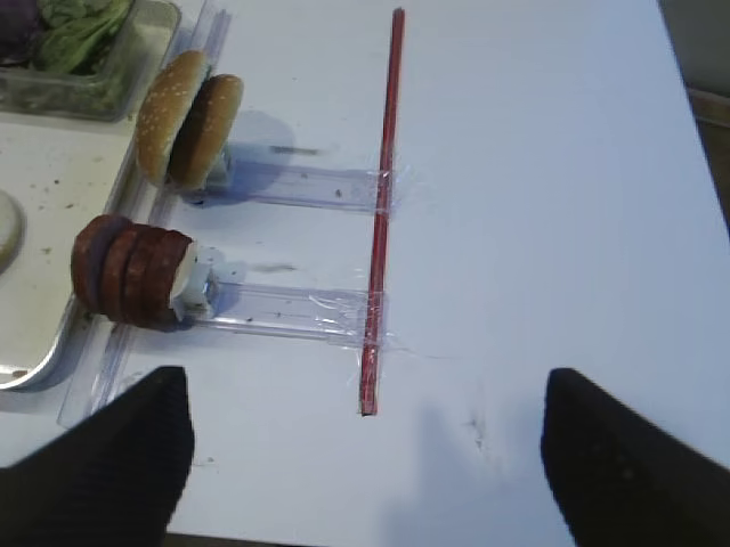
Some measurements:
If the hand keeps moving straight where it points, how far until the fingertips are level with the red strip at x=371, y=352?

It's 0.228 metres.

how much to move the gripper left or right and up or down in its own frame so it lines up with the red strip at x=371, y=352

You'd move 0.004 metres right and 0.126 metres down.

